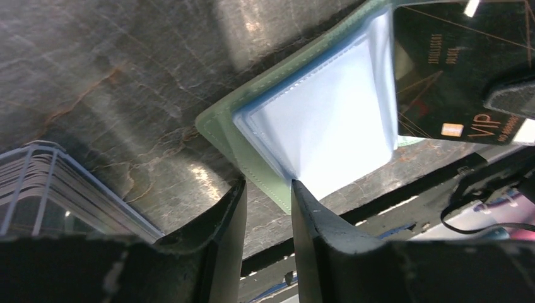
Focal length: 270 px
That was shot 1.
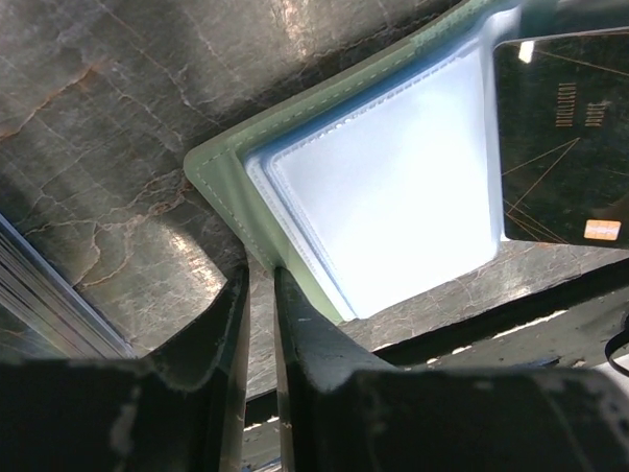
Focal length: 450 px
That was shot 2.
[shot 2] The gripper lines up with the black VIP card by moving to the right.
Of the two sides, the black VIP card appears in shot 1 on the right.
